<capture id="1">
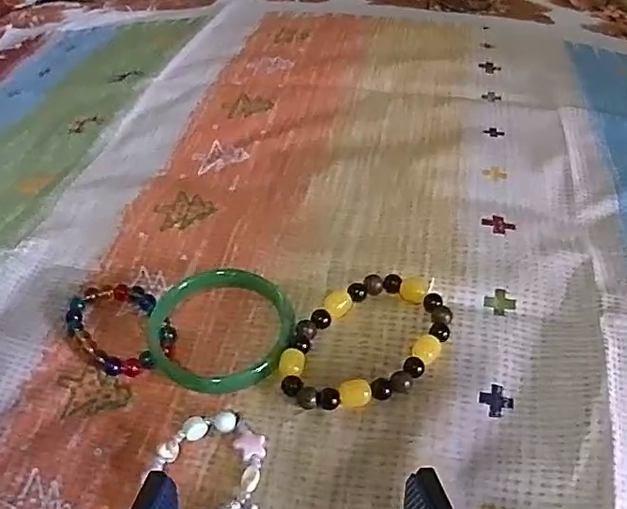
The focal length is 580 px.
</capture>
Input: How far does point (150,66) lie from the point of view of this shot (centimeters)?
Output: About 53.5 cm.
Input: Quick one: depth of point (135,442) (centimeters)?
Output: Roughly 24.2 cm from the viewpoint.
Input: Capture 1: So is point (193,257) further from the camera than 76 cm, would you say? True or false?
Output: false
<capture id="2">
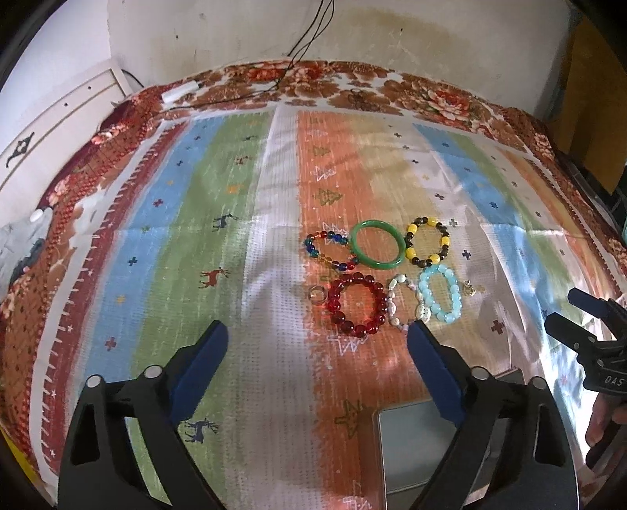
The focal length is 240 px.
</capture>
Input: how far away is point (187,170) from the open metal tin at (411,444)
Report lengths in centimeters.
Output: I get 48.1 cm.
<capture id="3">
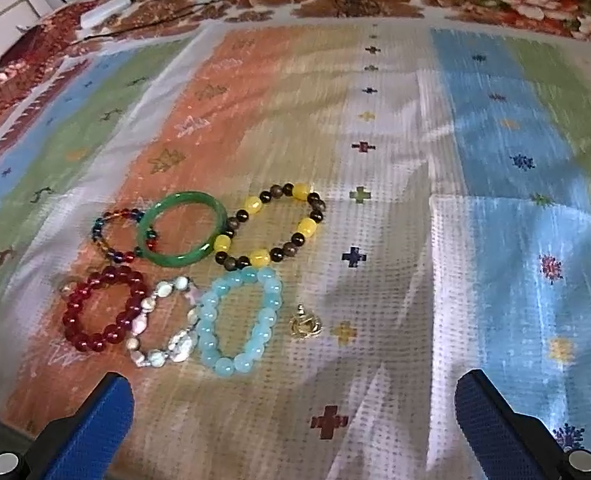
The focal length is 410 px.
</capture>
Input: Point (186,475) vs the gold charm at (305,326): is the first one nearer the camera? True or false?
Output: true
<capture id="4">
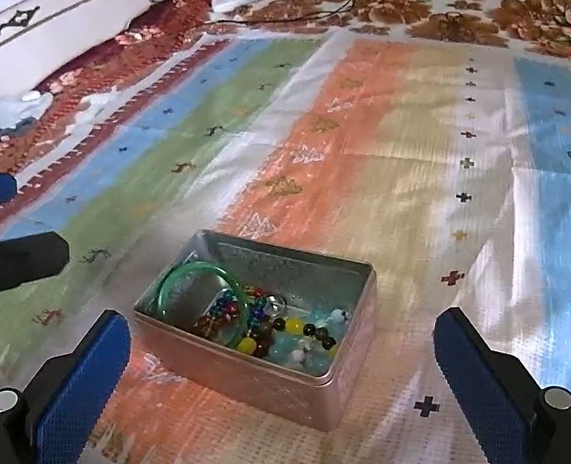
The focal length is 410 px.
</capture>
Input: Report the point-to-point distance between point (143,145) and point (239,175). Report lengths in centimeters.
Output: Straight line: 18.7 cm.
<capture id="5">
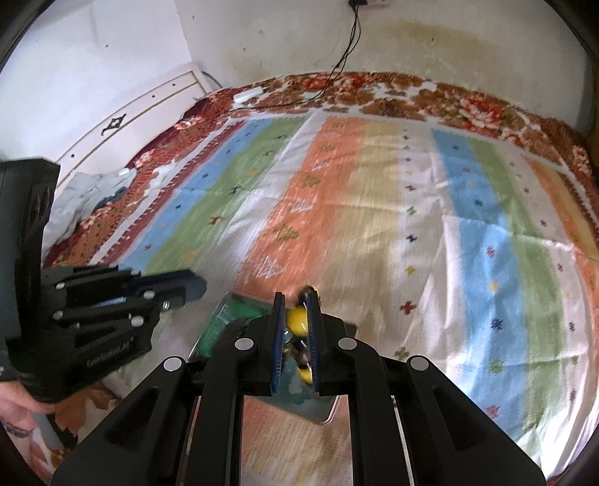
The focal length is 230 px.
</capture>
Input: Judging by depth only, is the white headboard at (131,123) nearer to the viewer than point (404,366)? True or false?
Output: false
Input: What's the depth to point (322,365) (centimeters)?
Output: 7.2 cm.
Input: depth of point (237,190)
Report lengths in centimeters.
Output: I'd estimate 45.4 cm.
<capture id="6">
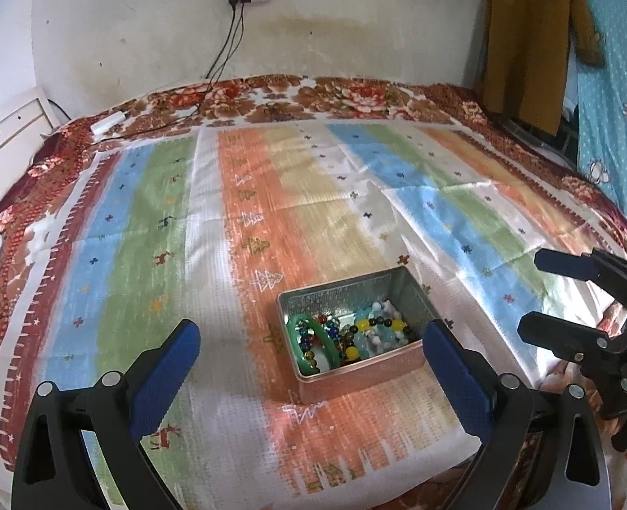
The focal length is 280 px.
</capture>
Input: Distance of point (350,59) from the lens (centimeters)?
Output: It's 95.4 cm away.
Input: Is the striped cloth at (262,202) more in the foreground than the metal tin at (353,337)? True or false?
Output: false
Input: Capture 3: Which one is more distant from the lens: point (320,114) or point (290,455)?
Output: Point (320,114) is the farther one.
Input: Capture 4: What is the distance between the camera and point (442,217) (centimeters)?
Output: Somewhere near 37.2 cm.
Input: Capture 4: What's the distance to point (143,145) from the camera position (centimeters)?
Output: Somewhere near 55.9 cm.
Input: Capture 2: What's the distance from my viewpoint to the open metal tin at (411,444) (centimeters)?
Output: Approximately 11.5 cm.
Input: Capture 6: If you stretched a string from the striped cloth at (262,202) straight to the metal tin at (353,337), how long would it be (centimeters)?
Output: approx 29.2 cm
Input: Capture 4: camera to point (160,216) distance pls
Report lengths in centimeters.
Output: Somewhere near 42.8 cm.
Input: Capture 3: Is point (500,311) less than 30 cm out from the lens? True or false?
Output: true
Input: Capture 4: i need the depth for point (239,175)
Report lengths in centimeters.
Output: It's roughly 46.9 cm from the lens.
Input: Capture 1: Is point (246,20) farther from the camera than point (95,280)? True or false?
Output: true
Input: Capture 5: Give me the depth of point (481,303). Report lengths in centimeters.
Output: Roughly 22.8 cm.
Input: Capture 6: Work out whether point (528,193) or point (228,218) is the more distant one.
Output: Point (528,193) is farther.
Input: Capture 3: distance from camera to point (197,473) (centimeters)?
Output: Approximately 18.6 cm.
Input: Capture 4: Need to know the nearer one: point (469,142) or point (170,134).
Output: I'd say point (469,142).
